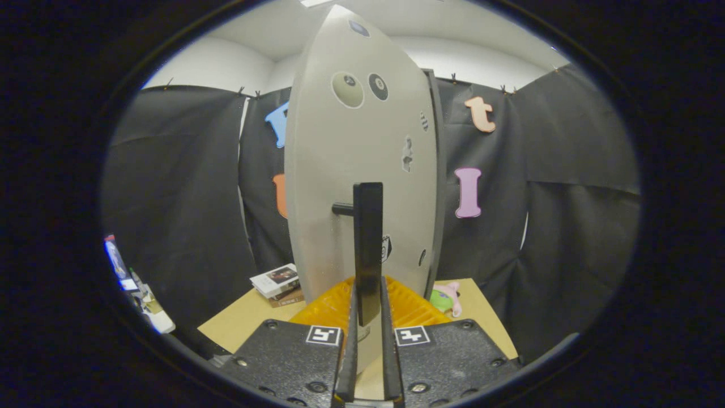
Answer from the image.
Query: What's the z-distance of pixel (295,280) from the camera?
Result: Approximately 13.8 in.
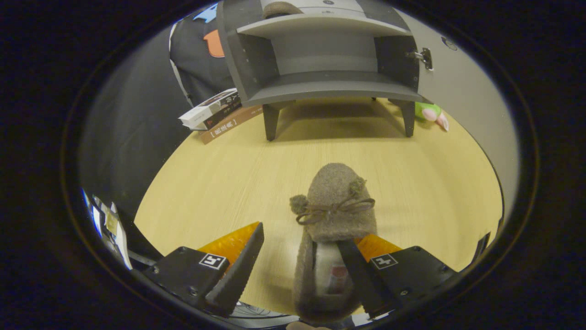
Query: What's the z-distance of pixel (205,124) from the camera?
Result: Approximately 15.0 in.
